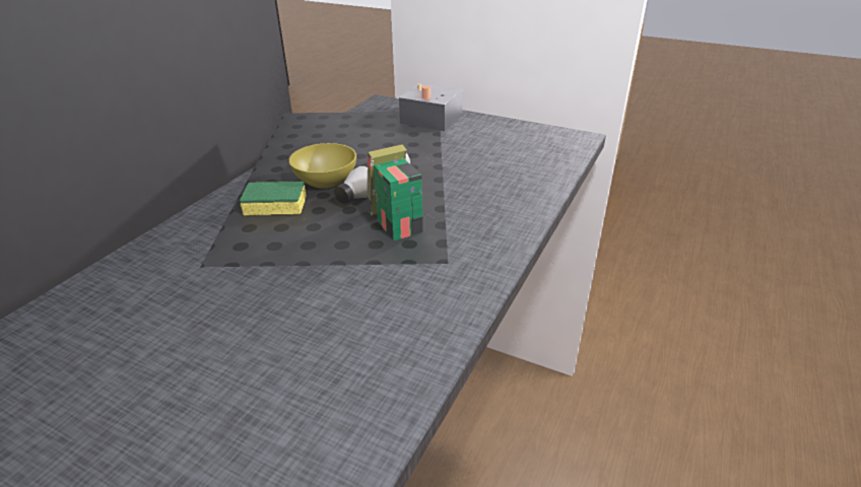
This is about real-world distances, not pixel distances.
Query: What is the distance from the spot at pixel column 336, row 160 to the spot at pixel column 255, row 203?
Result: Approximately 18.6 cm.
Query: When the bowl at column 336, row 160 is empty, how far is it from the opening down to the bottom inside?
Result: Approximately 4.1 cm.
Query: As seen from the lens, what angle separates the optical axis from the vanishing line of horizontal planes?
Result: Approximately 35 degrees.
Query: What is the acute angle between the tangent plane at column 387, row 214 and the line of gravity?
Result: Approximately 0 degrees.
